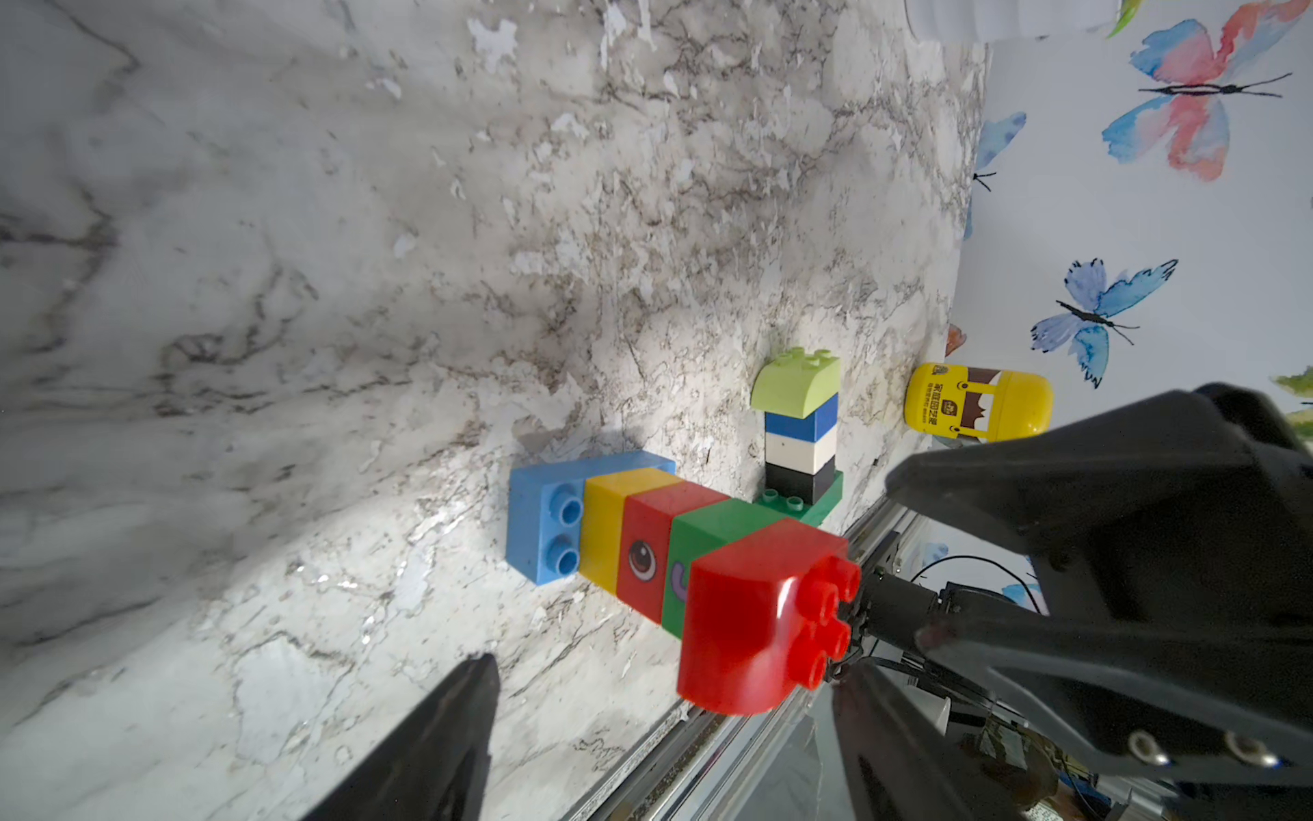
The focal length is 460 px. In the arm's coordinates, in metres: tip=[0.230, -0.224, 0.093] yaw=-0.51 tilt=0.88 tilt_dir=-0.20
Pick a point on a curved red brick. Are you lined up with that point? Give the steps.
Curved red brick: at (753, 618)
Spot straight below the gripper: (469, 547)
Gap right in the picture ≈ 0.019 m
Gap up in the picture ≈ 0.007 m (measured in the arm's xy plane; from this camera angle, the point appears below the landing spot)
Picture right, in the arm's axes = (cos(yaw), sin(yaw)) = (cos(-0.51), sin(-0.51)) = (0.873, -0.488)
Picture up, in the arm's axes = (-sin(yaw), cos(yaw)) = (0.488, 0.873)
Move = gap right × picture right + gap up × picture up = 0.019 × (0.873, -0.488) + 0.007 × (0.488, 0.873) = (0.020, -0.003) m
New position = tip + move = (0.230, -0.224) + (0.020, -0.003) = (0.250, -0.227) m
Length of the move = √(0.020² + (-0.003)²) = 0.02022 m
Lined up (within 0.02 m)? 0.02022 ≥ 0.02, so no
